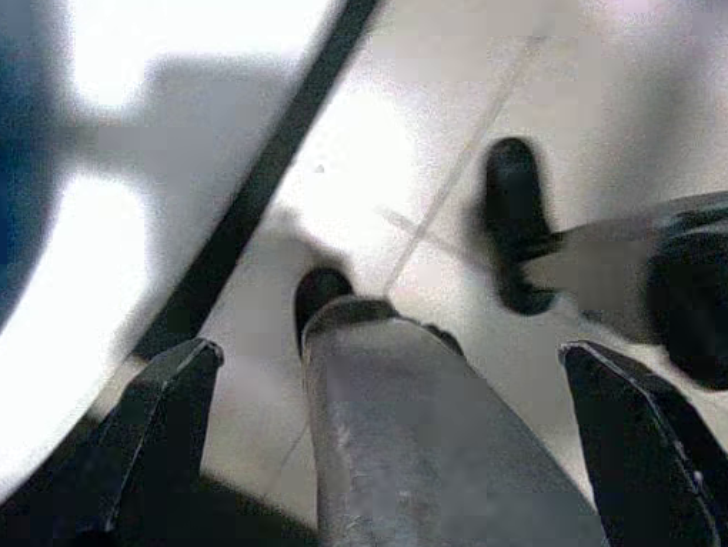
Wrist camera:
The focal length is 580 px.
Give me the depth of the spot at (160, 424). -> Close to 8.2 cm.
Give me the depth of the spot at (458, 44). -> Close to 64.4 cm.
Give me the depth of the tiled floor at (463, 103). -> Close to 65.6 cm.
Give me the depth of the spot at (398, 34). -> Close to 63.0 cm.
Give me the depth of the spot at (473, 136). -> Close to 66.3 cm.
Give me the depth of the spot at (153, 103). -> Close to 17.1 cm.
